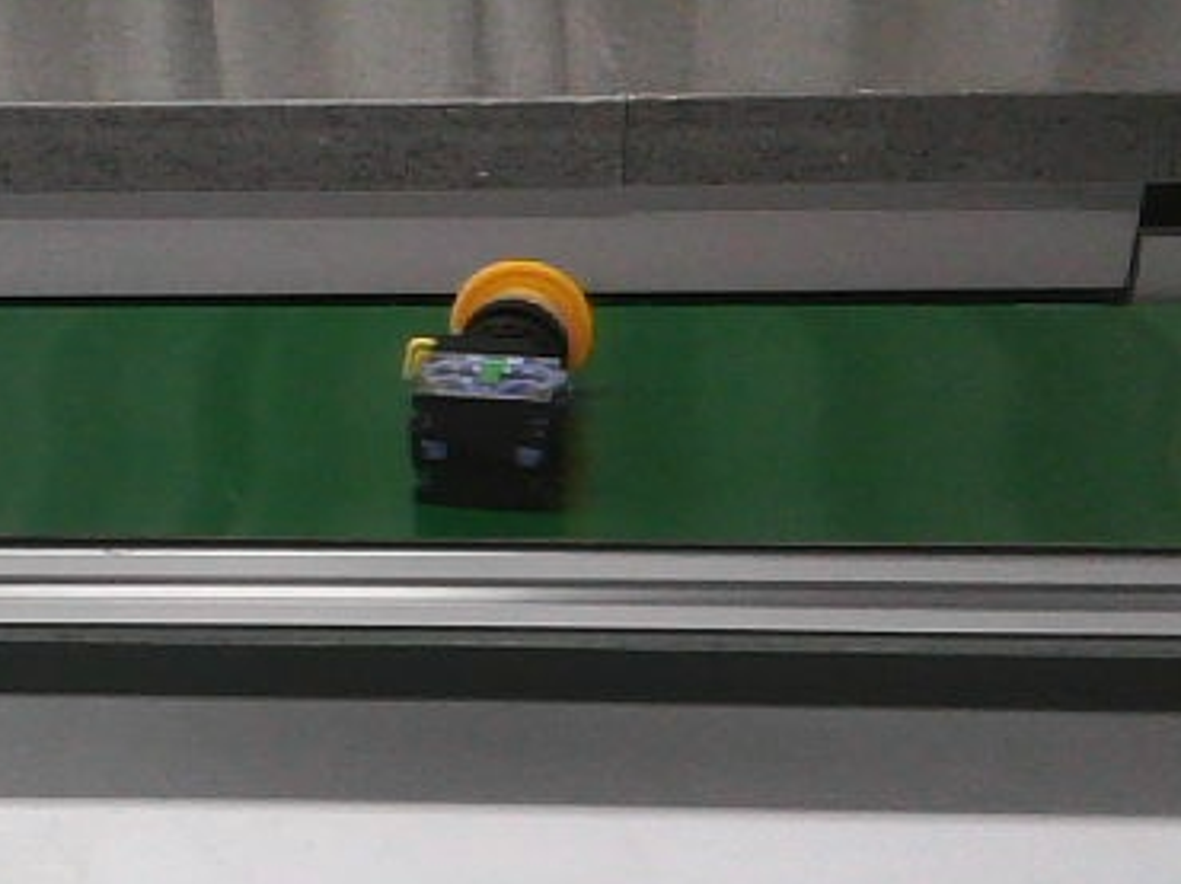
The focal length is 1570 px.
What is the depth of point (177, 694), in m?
0.422
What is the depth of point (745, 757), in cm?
39.1
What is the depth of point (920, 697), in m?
0.414
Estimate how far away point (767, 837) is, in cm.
36.5
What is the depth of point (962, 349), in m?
0.451
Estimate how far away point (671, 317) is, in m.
0.472
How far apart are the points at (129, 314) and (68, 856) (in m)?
0.183
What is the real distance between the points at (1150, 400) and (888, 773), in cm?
12.5
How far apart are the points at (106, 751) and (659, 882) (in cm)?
14.1
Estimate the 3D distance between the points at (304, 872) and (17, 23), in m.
1.064
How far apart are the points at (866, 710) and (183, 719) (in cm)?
17.8
